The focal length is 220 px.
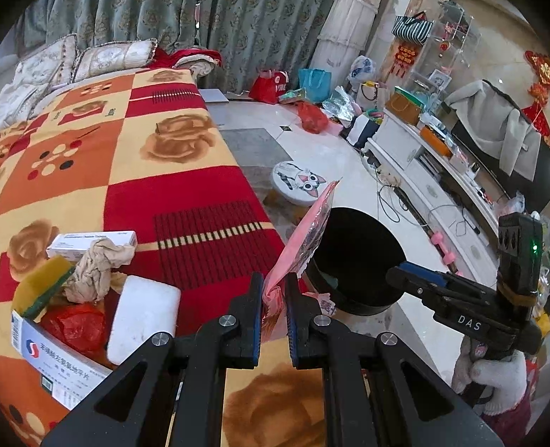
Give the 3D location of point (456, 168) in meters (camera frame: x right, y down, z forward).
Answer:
(1.168, -0.361, 1.013)

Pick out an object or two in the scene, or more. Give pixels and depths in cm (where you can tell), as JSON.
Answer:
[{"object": "checkered blanket", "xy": [163, 145], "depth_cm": 35.9}, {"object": "pink wrapper", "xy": [304, 240]}]

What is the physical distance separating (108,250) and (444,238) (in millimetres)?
1668

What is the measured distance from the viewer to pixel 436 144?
1.080m

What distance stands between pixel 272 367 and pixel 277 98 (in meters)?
2.236

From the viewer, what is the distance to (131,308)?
0.489 ft

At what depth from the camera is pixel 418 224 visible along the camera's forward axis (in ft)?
4.291

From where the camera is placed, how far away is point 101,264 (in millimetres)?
150

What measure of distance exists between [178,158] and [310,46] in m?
2.316

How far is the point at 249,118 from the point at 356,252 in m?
1.512

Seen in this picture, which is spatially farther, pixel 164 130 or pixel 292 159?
pixel 292 159

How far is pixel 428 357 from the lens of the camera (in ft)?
2.323

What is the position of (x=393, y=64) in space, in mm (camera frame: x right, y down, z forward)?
(1129, -1517, 1441)

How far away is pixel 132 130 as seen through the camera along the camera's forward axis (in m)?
0.370

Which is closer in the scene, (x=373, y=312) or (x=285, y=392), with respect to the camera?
(x=285, y=392)

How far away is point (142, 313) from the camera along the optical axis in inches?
5.96

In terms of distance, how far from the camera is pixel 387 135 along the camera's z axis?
4.810 feet

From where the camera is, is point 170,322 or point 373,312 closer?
point 170,322
